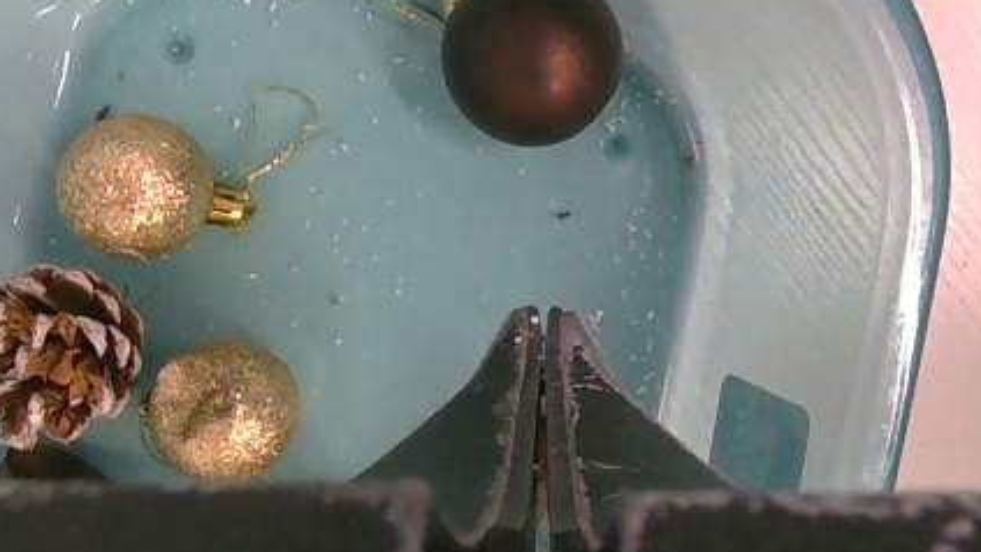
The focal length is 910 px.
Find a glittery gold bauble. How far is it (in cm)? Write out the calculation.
Pixel: (135, 184)
Opposite edges: (83, 135), (188, 240)
Apparent size = √((188 - 83)² + (240 - 135)²) = 148 px
Physical size ≈ 3.6 cm
Distance from the camera = focal length × physical size / apparent size = 910 × 3.6 / 148 = 22.1 cm
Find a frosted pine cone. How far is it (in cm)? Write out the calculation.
Pixel: (45, 351)
Opposite edges: (0, 439), (94, 277)
Apparent size = √((94 - 0)² + (439 - 277)²) = 187 px
Physical size ≈ 4.6 cm
Distance from the camera = focal length × physical size / apparent size = 910 × 4.6 / 187 = 22.4 cm
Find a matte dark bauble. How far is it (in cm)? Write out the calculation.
Pixel: (532, 54)
Opposite edges: (441, 55), (622, 55)
Apparent size = 622 - 441 = 181 px
Physical size ≈ 4.6 cm
Distance from the camera = focal length × physical size / apparent size = 910 × 4.6 / 181 = 23.1 cm
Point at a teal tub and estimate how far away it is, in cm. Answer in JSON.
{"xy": [896, 100], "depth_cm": 19.7}
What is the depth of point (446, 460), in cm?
8.6
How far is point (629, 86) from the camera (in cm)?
27.0
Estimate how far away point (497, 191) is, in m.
0.267
